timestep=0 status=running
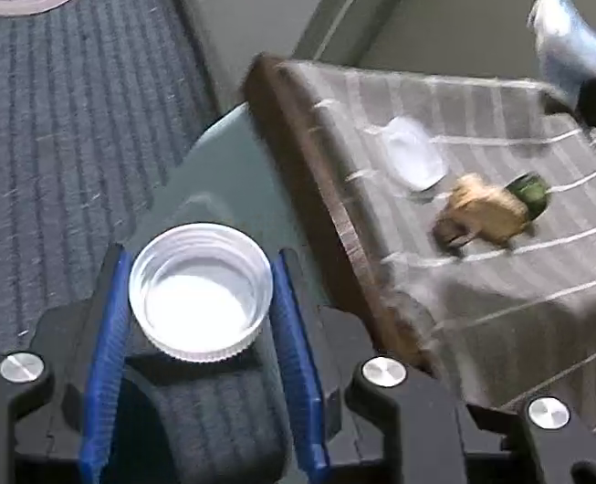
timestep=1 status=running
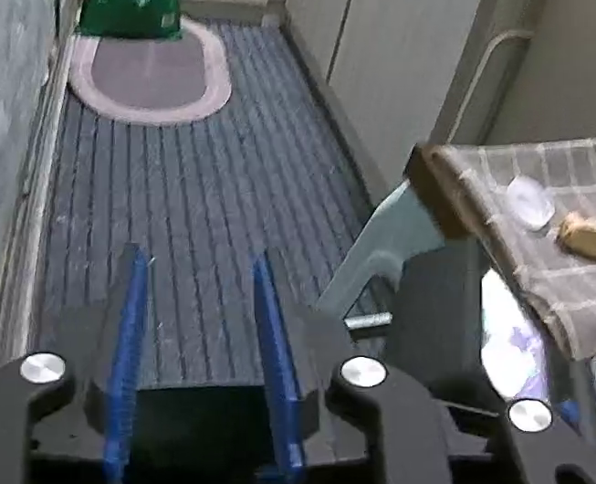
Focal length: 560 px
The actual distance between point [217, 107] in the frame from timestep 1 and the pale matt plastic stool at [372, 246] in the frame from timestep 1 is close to 83.9 cm.
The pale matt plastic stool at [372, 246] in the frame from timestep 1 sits 46.5 cm from the camera.
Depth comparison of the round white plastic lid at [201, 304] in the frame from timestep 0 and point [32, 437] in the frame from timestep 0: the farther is the round white plastic lid at [201, 304] in the frame from timestep 0.
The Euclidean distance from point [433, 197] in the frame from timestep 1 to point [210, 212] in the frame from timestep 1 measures 63.9 cm.
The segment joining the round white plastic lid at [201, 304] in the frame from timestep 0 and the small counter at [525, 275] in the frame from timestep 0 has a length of 21.1 cm.
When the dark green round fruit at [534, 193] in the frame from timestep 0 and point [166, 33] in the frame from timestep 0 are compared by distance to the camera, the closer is the dark green round fruit at [534, 193] in the frame from timestep 0.
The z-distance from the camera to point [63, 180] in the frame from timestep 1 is 93.1 cm.
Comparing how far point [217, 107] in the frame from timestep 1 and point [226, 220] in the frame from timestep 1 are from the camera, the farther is point [217, 107] in the frame from timestep 1.
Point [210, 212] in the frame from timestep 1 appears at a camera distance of 97.5 cm.
